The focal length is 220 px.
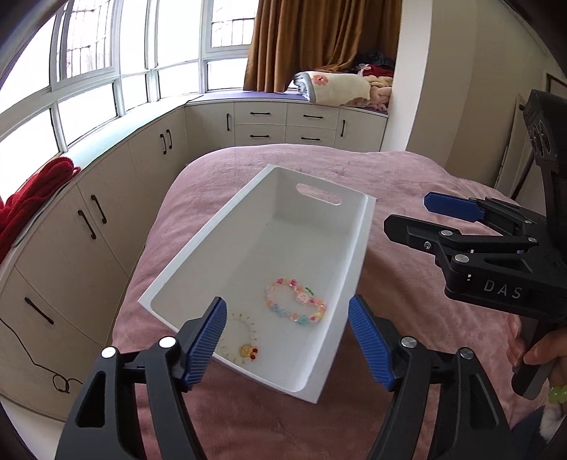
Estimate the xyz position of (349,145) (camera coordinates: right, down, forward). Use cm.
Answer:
(46.9, -72.6, 143.3)

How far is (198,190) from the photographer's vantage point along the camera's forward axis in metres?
0.44

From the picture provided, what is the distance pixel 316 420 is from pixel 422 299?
0.25m

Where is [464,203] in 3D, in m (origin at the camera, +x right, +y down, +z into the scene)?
(0.154, -0.035, 0.138)

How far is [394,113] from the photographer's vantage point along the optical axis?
115.3 cm

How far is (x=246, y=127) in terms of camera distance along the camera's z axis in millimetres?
1335

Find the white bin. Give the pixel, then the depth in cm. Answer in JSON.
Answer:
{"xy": [213, 241], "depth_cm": 24.9}

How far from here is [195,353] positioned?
0.245 ft

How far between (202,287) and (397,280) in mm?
300

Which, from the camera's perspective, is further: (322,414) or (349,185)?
(349,185)

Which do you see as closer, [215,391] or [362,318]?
[362,318]

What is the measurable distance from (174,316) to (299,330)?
0.512 feet

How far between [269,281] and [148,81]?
7.649ft

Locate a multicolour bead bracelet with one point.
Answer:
(296,306)

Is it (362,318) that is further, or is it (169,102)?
(169,102)

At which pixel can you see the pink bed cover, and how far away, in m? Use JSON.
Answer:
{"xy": [408, 177], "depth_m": 0.514}

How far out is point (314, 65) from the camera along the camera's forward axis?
53.81 inches

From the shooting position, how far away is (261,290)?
304 mm

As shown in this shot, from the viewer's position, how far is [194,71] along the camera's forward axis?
4.667 ft

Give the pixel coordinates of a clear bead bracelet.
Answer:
(239, 336)

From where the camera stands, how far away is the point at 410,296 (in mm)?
305
